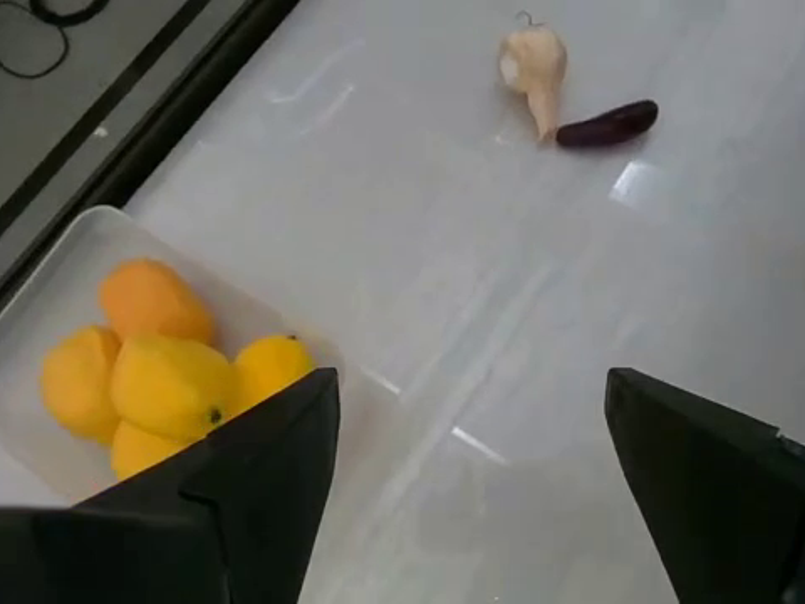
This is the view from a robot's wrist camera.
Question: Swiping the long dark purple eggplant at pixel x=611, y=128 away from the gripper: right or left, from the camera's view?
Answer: Right.

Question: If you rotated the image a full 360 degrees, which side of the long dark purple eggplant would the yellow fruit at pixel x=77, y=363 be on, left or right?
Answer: Left.

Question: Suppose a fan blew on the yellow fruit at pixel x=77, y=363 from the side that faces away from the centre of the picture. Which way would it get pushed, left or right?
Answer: Right.

